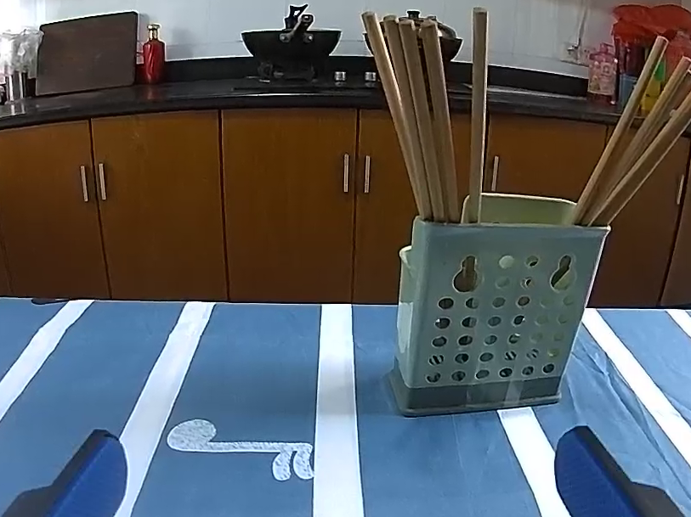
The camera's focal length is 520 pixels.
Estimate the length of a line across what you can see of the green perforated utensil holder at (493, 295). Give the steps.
True size ≈ 15.4 cm
Edges: (491, 408), (507, 196)
Apparent size = √((507 − 491)² + (408 − 196)²) = 213 px
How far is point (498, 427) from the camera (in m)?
0.349
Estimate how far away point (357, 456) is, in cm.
32.2
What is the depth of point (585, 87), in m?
1.905
